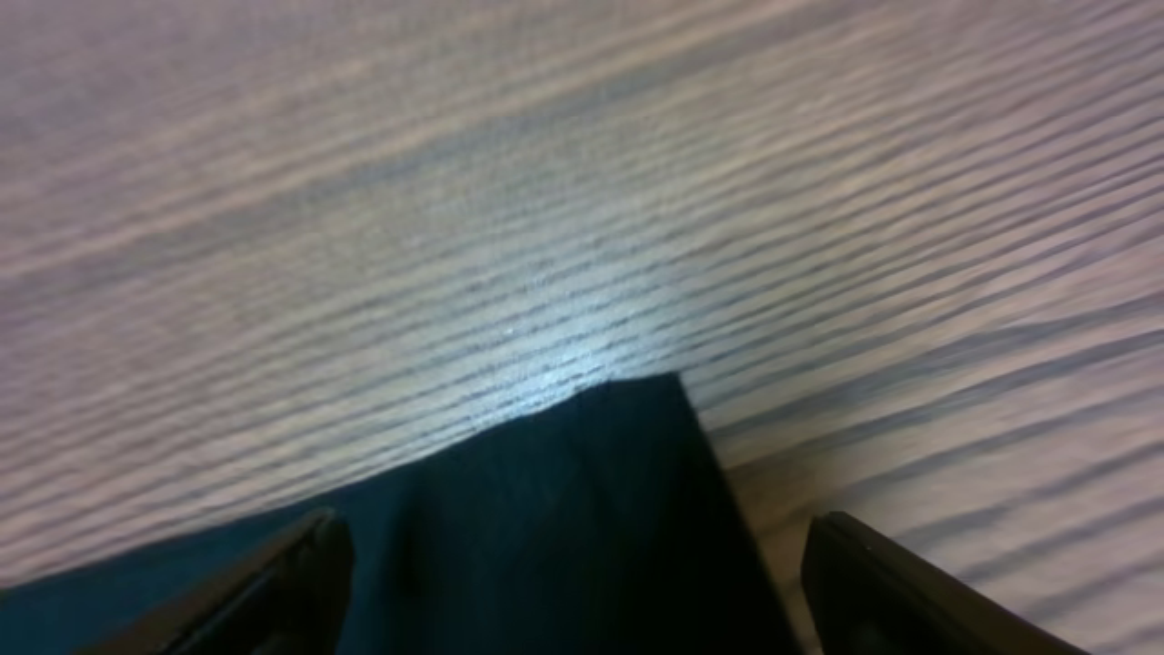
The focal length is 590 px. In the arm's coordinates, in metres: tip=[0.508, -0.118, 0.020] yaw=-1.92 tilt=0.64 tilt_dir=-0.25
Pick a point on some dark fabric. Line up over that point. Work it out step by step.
Dark fabric: at (555, 543)
Spot straight below the gripper: (586, 521)
Error right in the picture ≈ -0.006 m
Error up in the picture ≈ -0.004 m
Picture right, in the arm's axes = (cos(yaw), sin(yaw)) = (cos(-1.92), sin(-1.92)) = (-0.342, -0.940)
Picture up, in the arm's axes = (-sin(yaw), cos(yaw)) = (0.940, -0.342)
Move = error right × picture right + error up × picture up = -0.006 × (-0.342, -0.940) + (-0.004) × (0.940, -0.342) = (-0.002, 0.007) m
Target = tip + move = (0.508, -0.118) + (-0.002, 0.007) = (0.506, -0.111) m
Length of the move = √((-0.002)² + 0.007²) = 0.007 m
Already lined up (within 0.02 m)? 0.007 < 0.02, so yes
